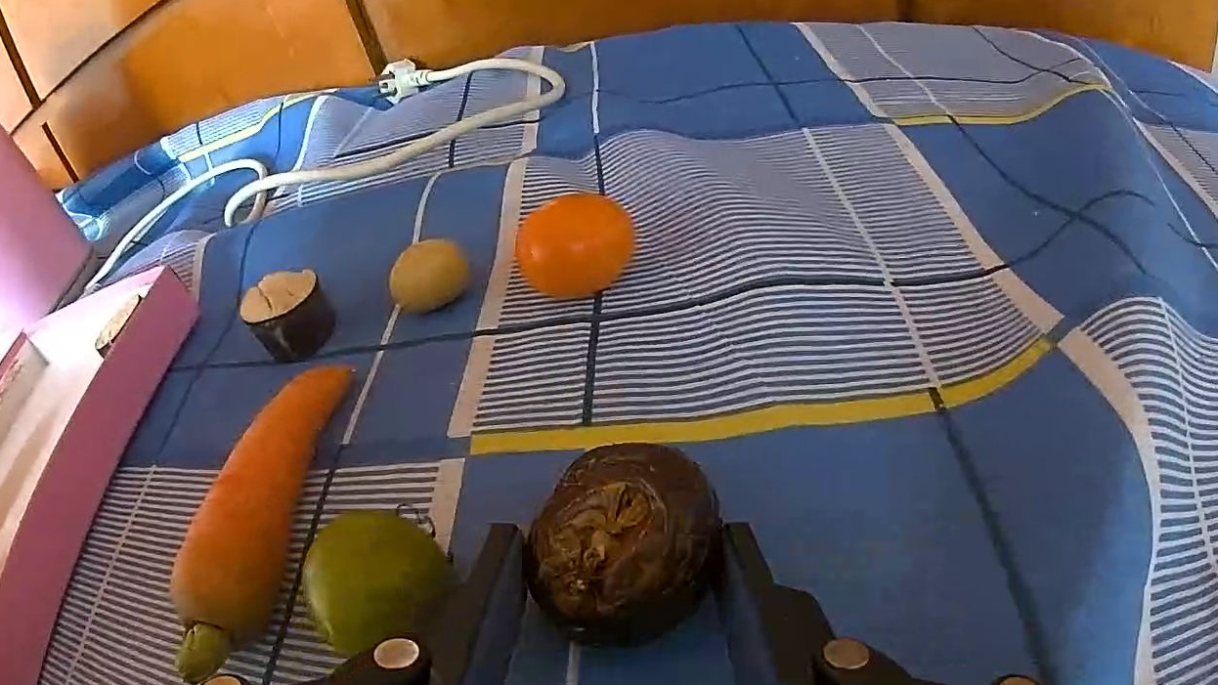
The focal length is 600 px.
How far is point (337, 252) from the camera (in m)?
0.236
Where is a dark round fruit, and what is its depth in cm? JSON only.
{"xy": [623, 544], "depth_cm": 10.5}
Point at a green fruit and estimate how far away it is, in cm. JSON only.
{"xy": [373, 567], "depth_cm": 11.3}
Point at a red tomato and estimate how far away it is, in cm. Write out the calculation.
Location: (574, 244)
Opposite edges: (516, 246), (633, 246)
Apparent size = 633 - 516 = 117 px
Actual size ≈ 3.7 cm
Depth = focal length · actual size / apparent size = 600 · 3.7 / 117 = 19.0 cm
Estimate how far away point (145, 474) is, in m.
0.177
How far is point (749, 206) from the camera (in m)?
0.211
